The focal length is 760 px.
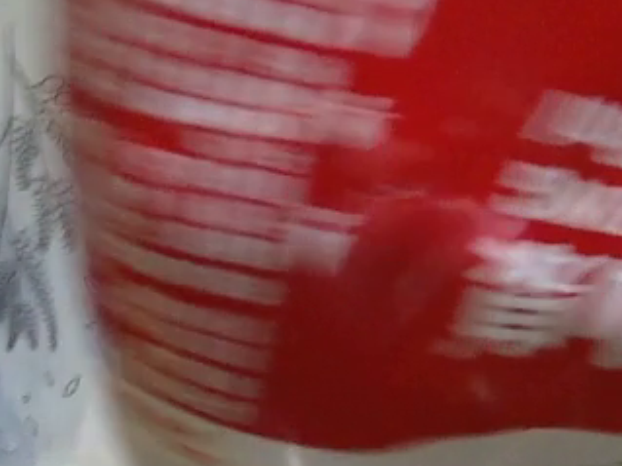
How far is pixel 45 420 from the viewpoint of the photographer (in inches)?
7.06

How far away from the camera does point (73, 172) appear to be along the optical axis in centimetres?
13.6

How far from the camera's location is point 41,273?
0.15 m

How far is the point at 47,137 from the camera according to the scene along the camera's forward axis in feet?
0.44
